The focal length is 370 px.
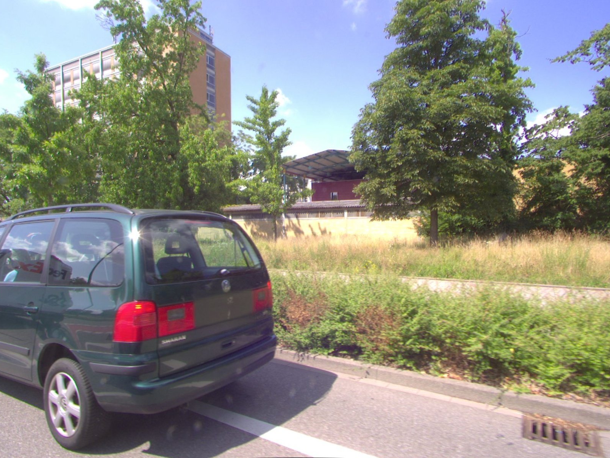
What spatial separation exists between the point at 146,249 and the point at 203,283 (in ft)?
3.65

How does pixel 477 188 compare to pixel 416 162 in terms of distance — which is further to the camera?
pixel 477 188

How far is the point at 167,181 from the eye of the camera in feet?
69.0

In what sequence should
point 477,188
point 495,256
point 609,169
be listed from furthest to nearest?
point 609,169
point 477,188
point 495,256

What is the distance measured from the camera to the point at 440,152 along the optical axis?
1383 centimetres

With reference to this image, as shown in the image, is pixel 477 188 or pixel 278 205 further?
pixel 278 205

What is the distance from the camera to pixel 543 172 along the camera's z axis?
64.7 ft

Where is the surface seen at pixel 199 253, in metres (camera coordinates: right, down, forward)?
(-1.16, 0.26, 4.09)

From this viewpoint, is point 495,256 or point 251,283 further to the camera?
point 495,256

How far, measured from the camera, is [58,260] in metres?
2.93

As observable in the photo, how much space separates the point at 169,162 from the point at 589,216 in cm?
2225

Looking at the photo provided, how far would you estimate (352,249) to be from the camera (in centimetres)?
1263

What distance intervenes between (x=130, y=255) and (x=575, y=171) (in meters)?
22.0

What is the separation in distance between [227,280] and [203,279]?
1.00m

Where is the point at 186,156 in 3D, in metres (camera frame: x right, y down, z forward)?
(-6.42, -3.79, 20.18)

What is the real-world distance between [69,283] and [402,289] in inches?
143

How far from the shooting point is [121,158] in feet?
64.6

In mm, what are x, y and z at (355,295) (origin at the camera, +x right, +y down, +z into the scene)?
(650, 815, 4797)

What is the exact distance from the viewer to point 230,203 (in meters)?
40.9

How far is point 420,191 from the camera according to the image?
621 inches

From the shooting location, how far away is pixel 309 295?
534cm

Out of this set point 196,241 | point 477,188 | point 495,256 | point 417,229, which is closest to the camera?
point 196,241

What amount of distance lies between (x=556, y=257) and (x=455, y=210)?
531cm
